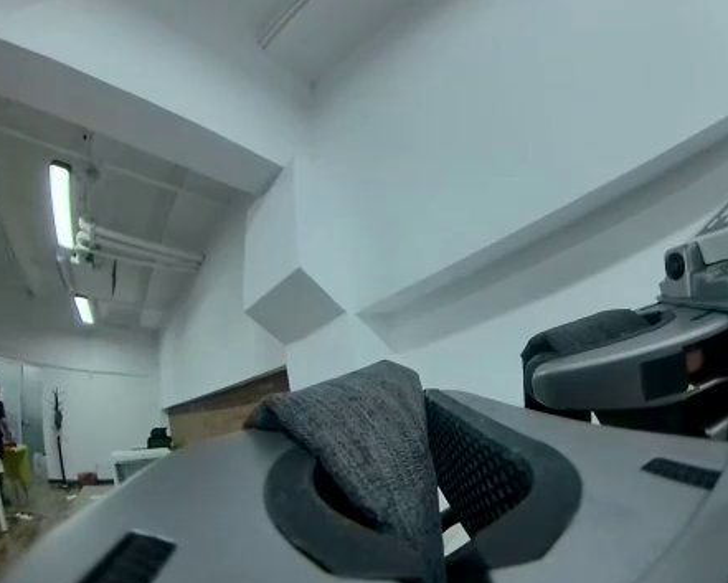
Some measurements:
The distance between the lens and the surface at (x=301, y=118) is 130.5 cm.
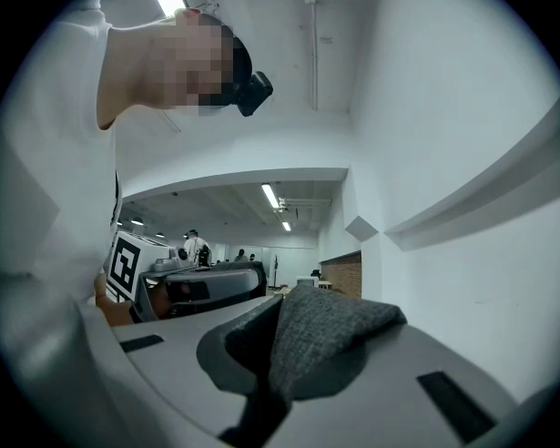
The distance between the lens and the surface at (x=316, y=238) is 596.8 cm.
